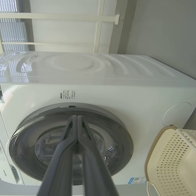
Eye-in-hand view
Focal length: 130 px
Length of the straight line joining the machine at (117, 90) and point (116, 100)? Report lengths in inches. 1.5
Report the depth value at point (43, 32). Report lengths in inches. 39.6
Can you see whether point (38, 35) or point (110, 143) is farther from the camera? point (38, 35)
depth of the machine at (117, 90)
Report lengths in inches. 16.8
